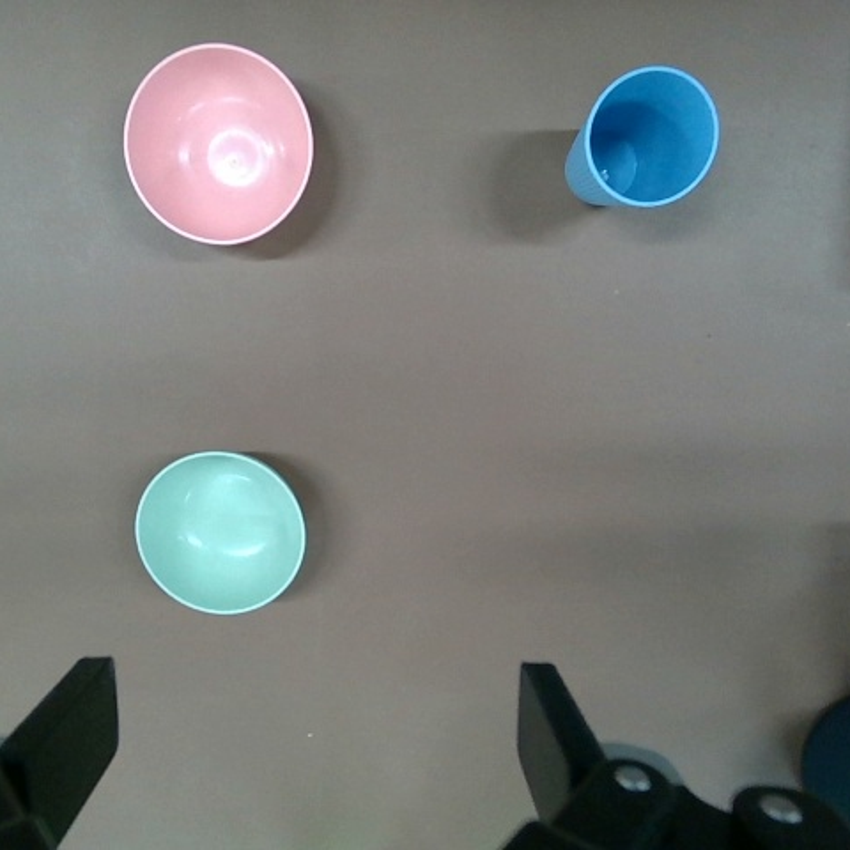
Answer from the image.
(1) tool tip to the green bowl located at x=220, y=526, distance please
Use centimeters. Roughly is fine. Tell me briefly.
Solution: About 44 cm.
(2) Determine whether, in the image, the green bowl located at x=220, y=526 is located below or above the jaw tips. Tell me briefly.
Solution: The green bowl located at x=220, y=526 appears above the jaw tips in the image.
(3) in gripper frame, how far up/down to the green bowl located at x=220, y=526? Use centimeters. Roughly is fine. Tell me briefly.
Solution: It's 7 cm down in the gripper's frame.
